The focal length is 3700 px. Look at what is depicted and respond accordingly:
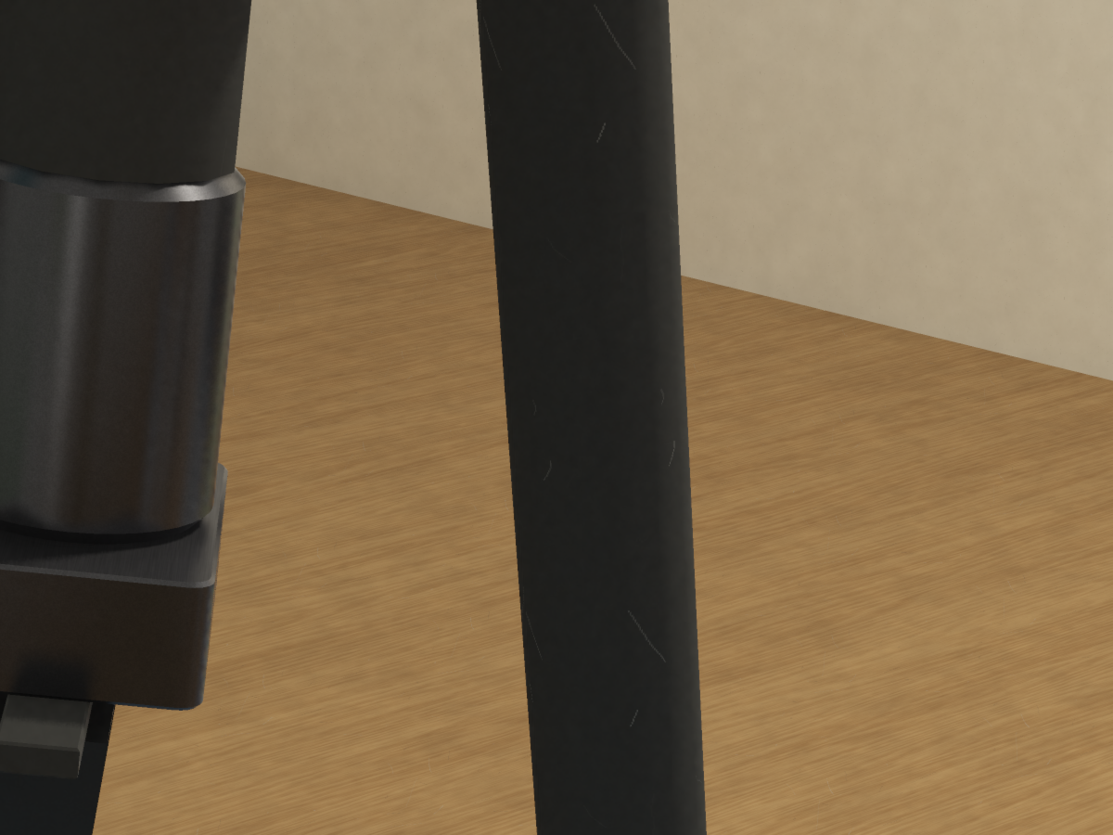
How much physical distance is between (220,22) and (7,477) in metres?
0.09

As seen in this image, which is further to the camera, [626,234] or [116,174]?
[626,234]

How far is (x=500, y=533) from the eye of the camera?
406.5 centimetres

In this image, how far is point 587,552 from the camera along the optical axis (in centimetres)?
99.9

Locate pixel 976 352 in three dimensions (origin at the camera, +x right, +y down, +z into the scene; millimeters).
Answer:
(541, -84, 4762)

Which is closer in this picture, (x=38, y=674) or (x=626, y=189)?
(x=38, y=674)

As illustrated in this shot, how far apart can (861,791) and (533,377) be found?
2475mm

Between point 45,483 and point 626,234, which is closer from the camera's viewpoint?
point 45,483

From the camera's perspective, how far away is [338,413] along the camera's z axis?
14.634 feet

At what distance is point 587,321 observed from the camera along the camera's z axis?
96.5cm

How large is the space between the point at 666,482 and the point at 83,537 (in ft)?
1.08

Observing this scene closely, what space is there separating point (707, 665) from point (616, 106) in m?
2.79

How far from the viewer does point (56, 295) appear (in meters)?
0.68

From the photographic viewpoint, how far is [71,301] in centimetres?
67.7

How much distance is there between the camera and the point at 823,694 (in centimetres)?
363.6

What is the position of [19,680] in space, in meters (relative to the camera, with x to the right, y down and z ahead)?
(-0.099, 0.048, 0.681)

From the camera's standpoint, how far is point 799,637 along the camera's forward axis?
148.86 inches

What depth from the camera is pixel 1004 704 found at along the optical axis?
11.879 ft

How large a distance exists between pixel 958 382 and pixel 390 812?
1.50 m

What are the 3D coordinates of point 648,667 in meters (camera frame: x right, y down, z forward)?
(0.025, 0.069, 1.019)

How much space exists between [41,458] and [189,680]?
0.05 m
